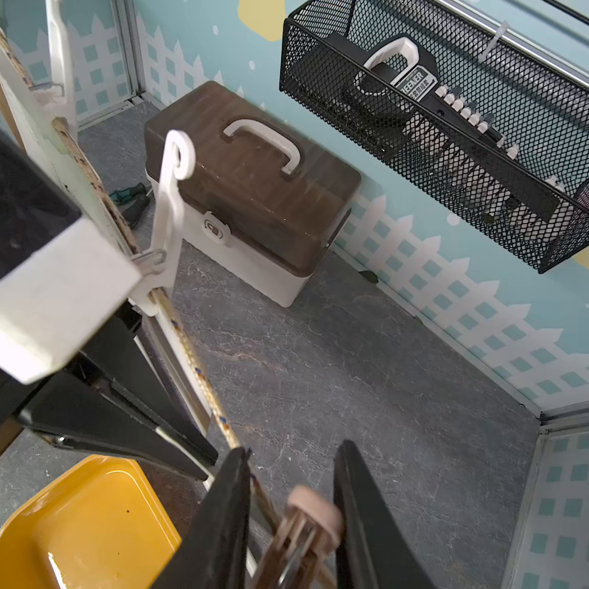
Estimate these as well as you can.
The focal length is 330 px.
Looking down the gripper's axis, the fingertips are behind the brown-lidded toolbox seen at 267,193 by 41.8 cm.
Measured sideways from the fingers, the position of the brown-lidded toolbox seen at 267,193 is 3.3 cm to the left.
